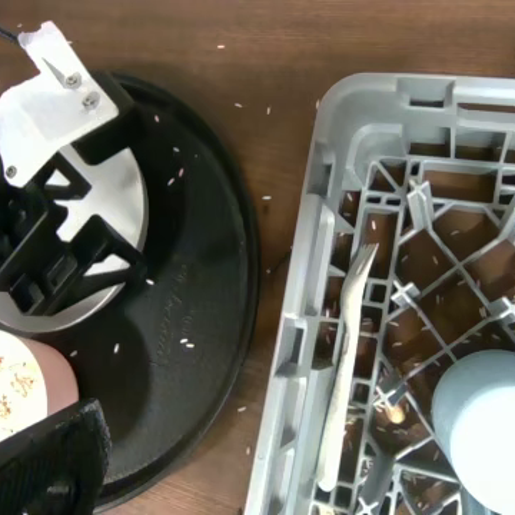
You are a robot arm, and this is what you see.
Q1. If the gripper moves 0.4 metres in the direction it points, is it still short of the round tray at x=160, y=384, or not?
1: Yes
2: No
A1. 2

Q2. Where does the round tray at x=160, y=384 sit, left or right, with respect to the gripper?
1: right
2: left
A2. 2

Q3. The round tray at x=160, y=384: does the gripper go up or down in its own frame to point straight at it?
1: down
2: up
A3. 1

